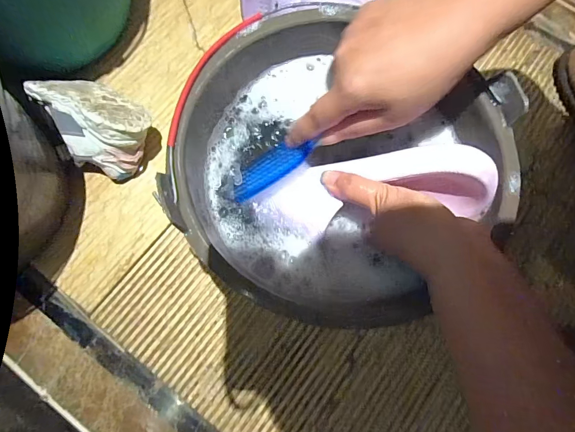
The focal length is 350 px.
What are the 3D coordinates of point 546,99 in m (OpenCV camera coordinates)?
(0.372, -0.167, 0.507)

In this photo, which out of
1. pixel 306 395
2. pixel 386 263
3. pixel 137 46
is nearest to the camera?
pixel 386 263

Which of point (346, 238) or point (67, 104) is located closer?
point (346, 238)

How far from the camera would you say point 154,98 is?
480 millimetres

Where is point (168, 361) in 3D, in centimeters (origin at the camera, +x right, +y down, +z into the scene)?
(-13.5, 16.5, 40.1)

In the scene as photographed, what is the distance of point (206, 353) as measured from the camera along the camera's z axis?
1.336 feet

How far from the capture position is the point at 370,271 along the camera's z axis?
300 mm

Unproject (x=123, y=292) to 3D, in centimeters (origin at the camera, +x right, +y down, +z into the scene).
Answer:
(-19.5, 9.1, 41.8)

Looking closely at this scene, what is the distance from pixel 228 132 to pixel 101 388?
0.323 meters

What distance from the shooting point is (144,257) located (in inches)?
17.00

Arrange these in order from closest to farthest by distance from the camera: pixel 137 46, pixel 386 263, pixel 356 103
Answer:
pixel 356 103 → pixel 386 263 → pixel 137 46

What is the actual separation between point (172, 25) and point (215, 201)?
0.331 metres

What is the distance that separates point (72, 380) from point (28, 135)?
276 mm

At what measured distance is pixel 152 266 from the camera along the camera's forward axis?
0.429 metres

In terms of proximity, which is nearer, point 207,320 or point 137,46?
point 207,320

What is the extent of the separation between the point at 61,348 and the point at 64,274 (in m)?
0.086

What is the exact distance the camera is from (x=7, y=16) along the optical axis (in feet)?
1.309

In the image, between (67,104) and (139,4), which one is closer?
(67,104)

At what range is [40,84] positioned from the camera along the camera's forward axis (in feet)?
1.355

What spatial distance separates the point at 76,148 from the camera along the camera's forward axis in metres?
0.412

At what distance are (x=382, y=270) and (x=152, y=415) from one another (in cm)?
31.2

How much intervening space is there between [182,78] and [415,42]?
35.8cm

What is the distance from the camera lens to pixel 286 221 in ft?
1.045
